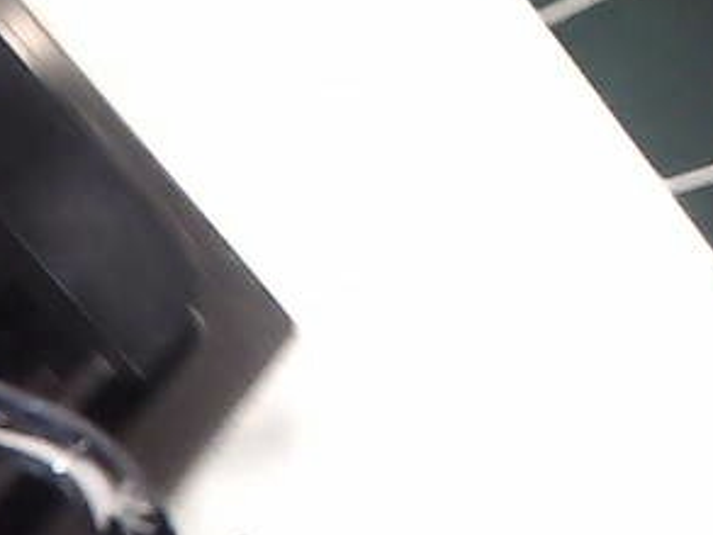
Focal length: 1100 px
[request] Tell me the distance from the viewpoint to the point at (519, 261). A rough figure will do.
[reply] It's 42 cm away.
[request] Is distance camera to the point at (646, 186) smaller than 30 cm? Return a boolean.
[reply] False
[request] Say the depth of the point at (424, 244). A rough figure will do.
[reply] Estimated at 39 cm.
